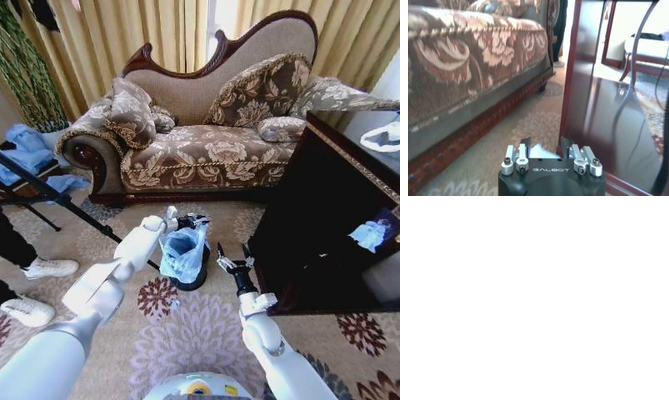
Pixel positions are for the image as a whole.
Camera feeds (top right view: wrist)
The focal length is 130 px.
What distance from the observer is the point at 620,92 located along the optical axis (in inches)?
51.60

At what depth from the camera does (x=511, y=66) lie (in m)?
0.61

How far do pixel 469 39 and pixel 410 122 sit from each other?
0.765ft

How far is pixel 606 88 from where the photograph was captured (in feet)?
4.41

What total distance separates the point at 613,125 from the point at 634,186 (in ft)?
1.17

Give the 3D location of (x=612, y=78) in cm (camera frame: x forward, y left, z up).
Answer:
(174.3, -94.2, 21.0)

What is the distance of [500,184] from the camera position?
0.400 feet

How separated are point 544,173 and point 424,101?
1.182 ft

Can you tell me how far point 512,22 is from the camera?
65.2 cm

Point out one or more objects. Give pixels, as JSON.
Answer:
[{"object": "bag", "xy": [539, 151]}]

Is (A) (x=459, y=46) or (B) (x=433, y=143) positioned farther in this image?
(B) (x=433, y=143)

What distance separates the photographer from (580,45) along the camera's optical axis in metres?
0.54

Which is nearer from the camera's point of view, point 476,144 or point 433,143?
point 433,143

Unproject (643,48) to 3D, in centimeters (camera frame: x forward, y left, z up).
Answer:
(174.5, -135.5, 50.2)

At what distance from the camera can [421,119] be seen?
0.33m

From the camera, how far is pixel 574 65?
51.8cm

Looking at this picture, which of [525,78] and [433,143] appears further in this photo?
[525,78]

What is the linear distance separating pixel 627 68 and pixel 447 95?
1893 millimetres
